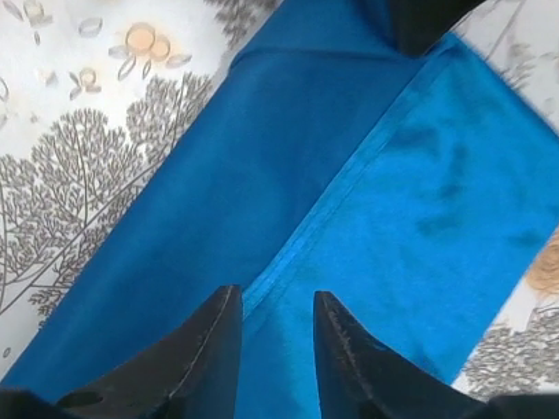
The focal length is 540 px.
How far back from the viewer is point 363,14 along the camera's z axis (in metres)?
0.22

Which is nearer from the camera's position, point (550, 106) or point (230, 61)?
point (230, 61)

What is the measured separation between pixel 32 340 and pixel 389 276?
14.8 cm

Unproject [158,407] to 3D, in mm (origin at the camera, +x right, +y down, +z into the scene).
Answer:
(-15, 25, 67)

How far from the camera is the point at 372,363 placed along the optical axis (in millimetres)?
89

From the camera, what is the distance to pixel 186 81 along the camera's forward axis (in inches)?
8.31

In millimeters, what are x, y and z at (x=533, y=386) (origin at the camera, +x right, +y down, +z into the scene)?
(133, 93, 276)

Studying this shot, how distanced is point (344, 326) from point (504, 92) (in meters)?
0.18

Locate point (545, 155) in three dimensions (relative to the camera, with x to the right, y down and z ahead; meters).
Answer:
(0.126, -0.025, 0.254)

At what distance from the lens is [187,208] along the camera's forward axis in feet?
0.68

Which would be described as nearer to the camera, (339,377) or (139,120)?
(339,377)

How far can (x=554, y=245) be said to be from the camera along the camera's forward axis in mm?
274

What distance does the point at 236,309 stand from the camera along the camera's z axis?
5.37 inches

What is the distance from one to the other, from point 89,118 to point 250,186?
0.213ft

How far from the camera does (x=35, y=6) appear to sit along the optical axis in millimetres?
193

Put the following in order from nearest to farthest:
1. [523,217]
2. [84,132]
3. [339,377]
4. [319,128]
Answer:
[339,377] → [84,132] → [319,128] → [523,217]

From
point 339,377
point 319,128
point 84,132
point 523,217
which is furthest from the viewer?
point 523,217

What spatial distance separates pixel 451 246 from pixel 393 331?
0.05 m

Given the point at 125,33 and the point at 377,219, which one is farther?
the point at 377,219

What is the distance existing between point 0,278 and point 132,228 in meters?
0.05

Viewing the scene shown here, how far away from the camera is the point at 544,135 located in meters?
0.25

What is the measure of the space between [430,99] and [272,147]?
76 mm

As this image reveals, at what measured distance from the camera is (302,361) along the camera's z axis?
0.23m
